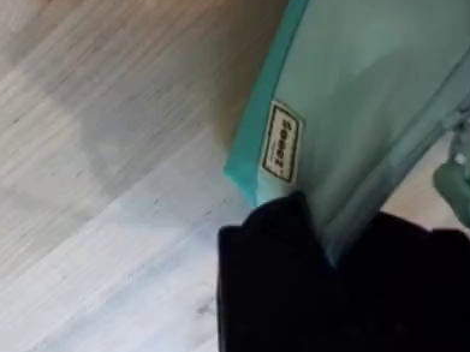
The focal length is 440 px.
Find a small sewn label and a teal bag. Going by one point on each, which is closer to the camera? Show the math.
Small sewn label: pixel (281, 141), depth ≈ 18.9 cm
Teal bag: pixel (402, 39), depth ≈ 14.9 cm
Depths: 14.9 < 18.9
Closer to the camera: teal bag
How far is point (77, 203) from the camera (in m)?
0.245
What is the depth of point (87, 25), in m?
0.200
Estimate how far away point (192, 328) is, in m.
0.316
